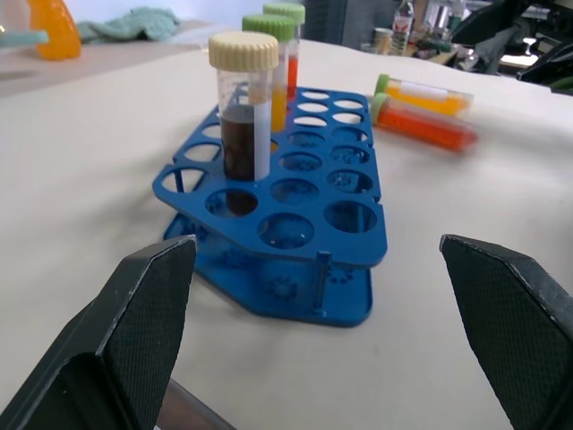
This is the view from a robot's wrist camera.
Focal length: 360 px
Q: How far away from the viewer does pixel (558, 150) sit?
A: 37 centimeters.
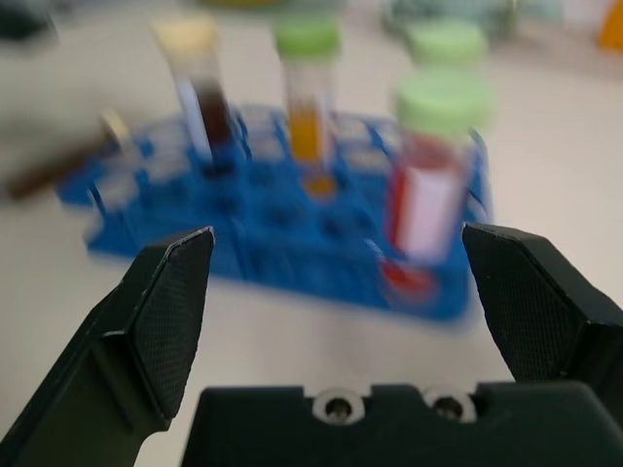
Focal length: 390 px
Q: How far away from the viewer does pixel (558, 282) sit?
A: 7 centimeters.
